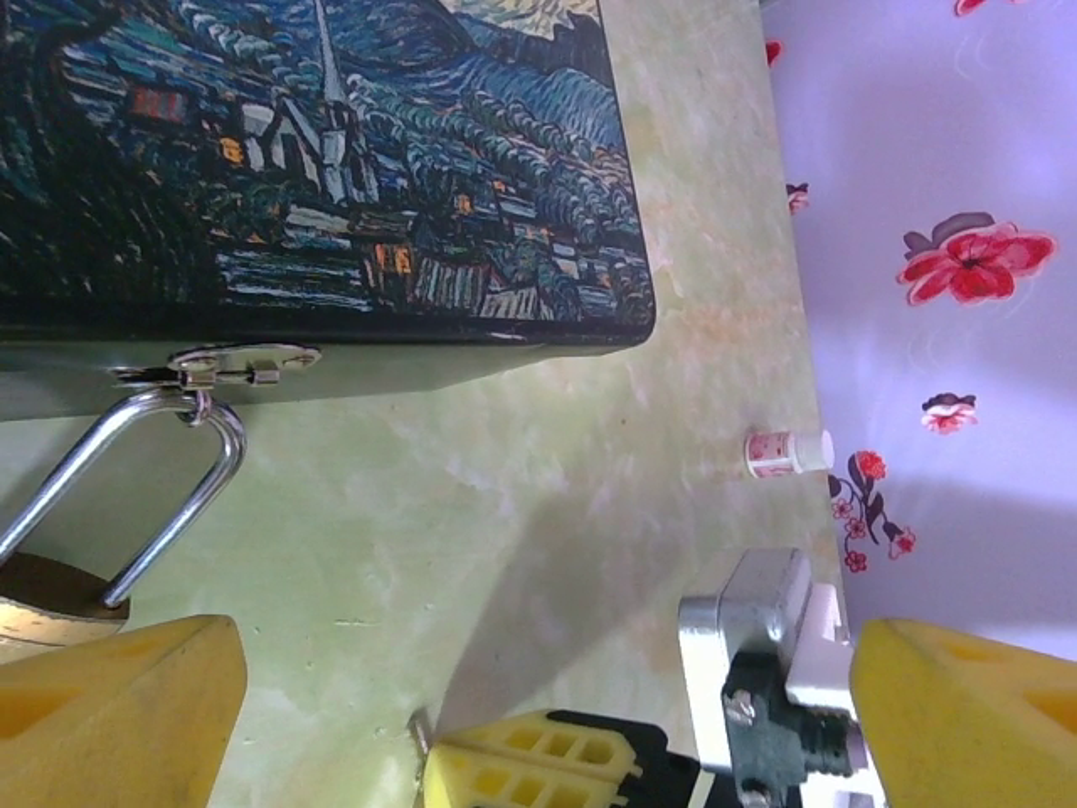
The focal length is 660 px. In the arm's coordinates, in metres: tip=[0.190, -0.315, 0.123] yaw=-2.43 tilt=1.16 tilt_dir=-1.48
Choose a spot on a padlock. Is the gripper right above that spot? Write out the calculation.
Padlock: pixel (54, 605)
Where the gripper would land: (186, 612)
Offset right in the image ≈ -0.035 m
Offset up in the image ≈ 0.001 m
Image right, in the arm's axes = (cos(yaw), sin(yaw)) = (cos(-2.43), sin(-2.43)) = (-0.757, -0.653)
Image up, in the arm's axes = (-sin(yaw), cos(yaw)) = (0.653, -0.757)
Move = offset right · image right + offset up · image up = -0.035 · (-0.757, -0.653) + 0.001 · (0.653, -0.757) = (0.027, 0.022) m
Goal = tip + move = (0.190, -0.315) + (0.027, 0.022) = (0.217, -0.293) m
Length of the move = √(0.027² + 0.022²) = 0.035 m
Lined up (within 0.02 m)? 0.035 ≥ 0.02, so no
